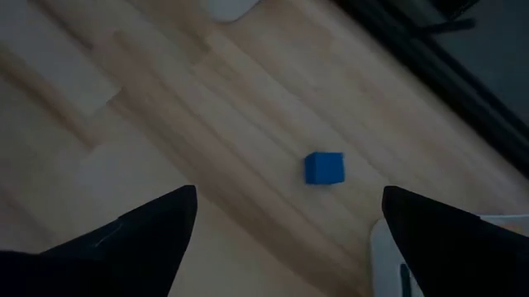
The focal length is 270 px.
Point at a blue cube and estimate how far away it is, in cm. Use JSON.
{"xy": [323, 167], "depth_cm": 25.6}
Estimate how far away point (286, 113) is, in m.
0.292
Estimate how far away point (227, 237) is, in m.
0.258
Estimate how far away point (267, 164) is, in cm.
27.8
